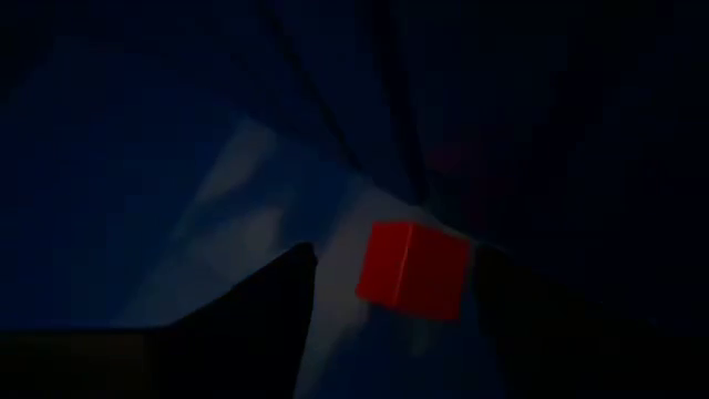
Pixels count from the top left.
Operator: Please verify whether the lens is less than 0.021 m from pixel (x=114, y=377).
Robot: No
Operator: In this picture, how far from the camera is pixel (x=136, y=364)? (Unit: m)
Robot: The camera is 0.035 m from pixel (x=136, y=364).
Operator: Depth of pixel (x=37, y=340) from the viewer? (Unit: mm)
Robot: Depth: 37 mm.
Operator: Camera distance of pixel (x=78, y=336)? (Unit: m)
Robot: Maybe 0.037 m.
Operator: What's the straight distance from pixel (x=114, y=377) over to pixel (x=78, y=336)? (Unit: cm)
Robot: My estimate is 0.6 cm.
